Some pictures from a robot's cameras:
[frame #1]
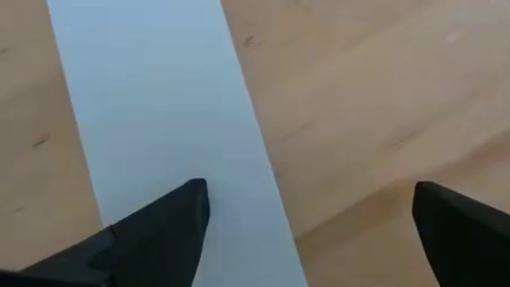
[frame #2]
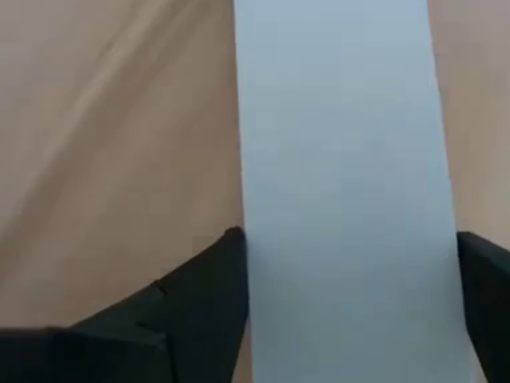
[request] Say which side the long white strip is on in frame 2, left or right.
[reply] right
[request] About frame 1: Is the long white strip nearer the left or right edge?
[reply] left
